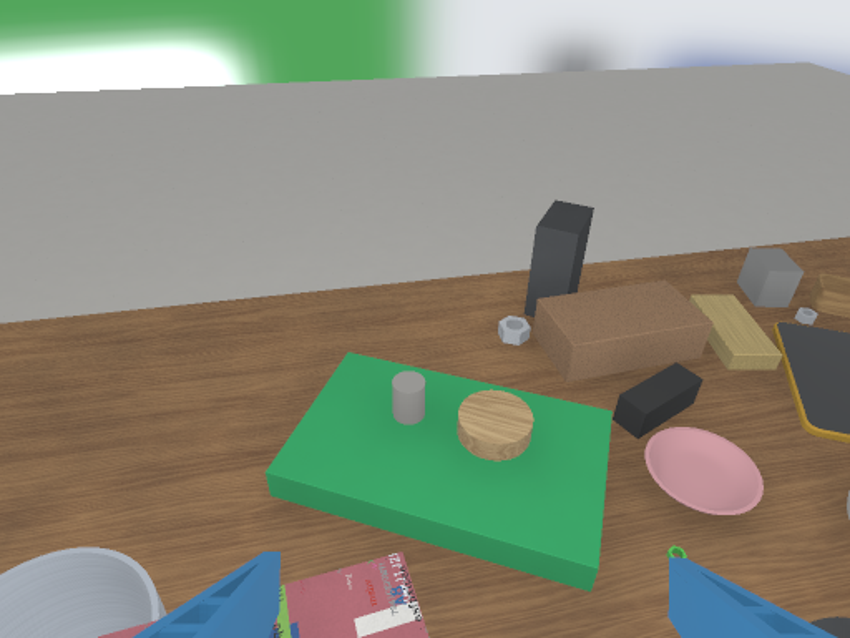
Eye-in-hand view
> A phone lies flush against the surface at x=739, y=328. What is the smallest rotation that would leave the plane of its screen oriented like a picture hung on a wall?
90 degrees
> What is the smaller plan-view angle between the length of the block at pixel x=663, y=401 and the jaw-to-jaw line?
35 degrees
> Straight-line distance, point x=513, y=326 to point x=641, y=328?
11.5 cm
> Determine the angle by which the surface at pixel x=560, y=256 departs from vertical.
0 degrees
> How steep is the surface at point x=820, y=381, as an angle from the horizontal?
0 degrees
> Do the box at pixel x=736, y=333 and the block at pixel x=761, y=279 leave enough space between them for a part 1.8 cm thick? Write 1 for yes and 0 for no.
1
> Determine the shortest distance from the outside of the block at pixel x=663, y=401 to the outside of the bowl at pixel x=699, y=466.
1.1 cm
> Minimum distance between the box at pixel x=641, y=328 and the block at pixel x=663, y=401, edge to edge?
2.5 cm
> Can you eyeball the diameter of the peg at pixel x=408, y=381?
2.4 cm
